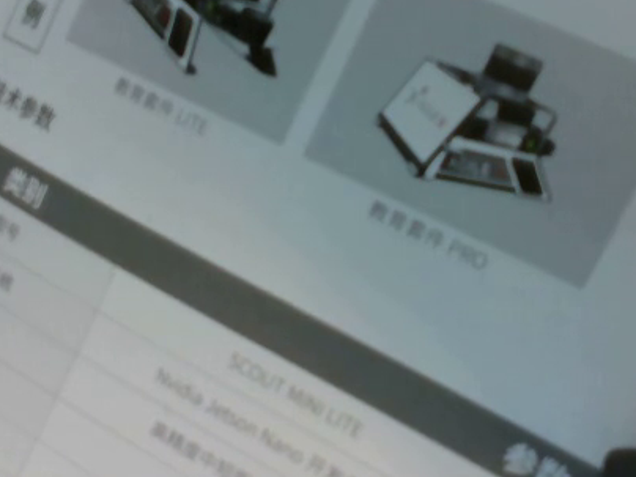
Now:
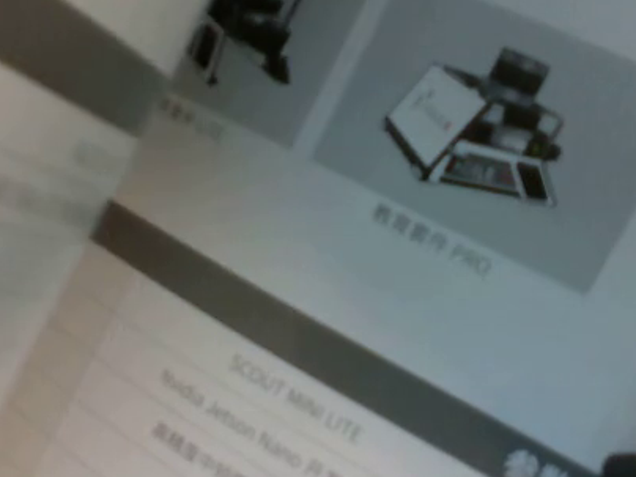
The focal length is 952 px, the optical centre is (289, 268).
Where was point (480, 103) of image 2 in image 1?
[475, 99]
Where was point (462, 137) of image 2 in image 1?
[456, 134]
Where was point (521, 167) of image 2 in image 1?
[516, 163]
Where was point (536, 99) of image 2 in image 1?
[529, 95]
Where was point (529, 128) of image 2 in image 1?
[524, 124]
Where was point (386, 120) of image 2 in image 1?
[380, 116]
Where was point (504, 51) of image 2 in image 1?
[497, 47]
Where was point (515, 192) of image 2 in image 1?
[511, 188]
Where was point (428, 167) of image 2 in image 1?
[424, 164]
